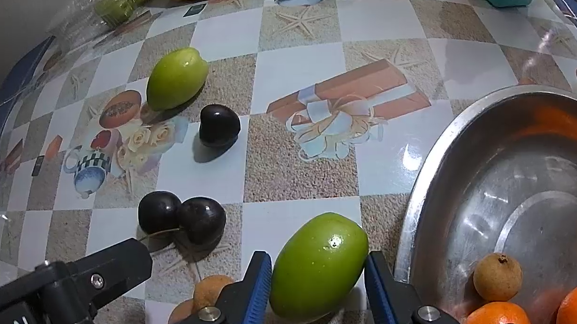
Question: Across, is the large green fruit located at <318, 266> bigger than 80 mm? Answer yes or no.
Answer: no

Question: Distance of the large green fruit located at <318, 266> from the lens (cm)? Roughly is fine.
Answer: 11

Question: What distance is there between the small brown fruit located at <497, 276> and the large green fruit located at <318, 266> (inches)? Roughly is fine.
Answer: 3

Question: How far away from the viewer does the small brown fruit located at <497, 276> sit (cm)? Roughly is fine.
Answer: 11

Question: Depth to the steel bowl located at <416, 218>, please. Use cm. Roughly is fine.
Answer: 12

